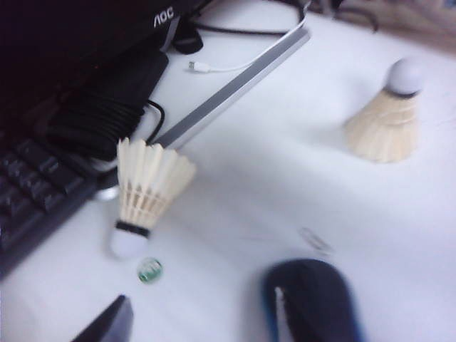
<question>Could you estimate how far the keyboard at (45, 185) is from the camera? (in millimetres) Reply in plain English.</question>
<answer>From where the picture was taken, the keyboard at (45, 185) is about 266 millimetres away.</answer>
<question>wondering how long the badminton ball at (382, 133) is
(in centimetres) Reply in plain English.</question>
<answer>The span of the badminton ball at (382, 133) along its longest direction is 7.5 centimetres.</answer>
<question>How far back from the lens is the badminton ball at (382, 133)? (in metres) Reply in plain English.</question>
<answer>In this image, the depth of the badminton ball at (382, 133) is roughly 0.273 metres.</answer>
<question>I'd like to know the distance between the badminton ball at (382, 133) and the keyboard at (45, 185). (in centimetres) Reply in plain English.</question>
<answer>The straight-line distance between the badminton ball at (382, 133) and the keyboard at (45, 185) is 28.2 centimetres.</answer>
